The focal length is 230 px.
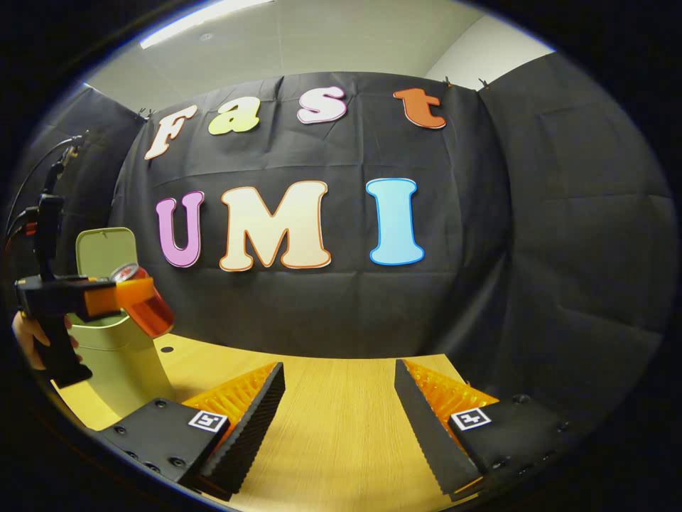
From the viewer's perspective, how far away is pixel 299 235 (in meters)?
0.70

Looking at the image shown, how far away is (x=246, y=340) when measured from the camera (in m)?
0.74

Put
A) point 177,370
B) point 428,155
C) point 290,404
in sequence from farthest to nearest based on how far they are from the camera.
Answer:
point 428,155, point 177,370, point 290,404

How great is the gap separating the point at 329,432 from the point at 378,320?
0.43 m

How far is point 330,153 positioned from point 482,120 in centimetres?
73.5

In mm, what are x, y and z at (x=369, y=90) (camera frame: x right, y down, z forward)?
(117, -793, 713)

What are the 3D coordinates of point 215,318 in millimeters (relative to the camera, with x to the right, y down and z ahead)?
(-471, 261, 731)

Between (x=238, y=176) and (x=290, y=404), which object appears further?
(x=238, y=176)

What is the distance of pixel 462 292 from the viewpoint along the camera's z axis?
2.271ft

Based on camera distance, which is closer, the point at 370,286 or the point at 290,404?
the point at 290,404

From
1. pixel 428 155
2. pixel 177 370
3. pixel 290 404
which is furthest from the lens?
pixel 428 155

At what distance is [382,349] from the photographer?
0.71 metres

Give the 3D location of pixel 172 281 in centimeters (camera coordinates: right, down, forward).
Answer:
(-66.6, 10.8, 71.2)

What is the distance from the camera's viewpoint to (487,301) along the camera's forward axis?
27.29 inches

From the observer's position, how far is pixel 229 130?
0.71 m

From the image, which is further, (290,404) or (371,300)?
(371,300)

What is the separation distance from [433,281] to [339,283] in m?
0.30

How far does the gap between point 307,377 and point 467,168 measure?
3.154 ft

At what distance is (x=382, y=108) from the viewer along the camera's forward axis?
711mm

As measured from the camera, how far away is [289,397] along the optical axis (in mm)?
464

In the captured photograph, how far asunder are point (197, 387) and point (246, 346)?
12.29 inches

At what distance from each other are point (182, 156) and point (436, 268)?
110.3 centimetres

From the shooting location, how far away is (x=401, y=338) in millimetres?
707
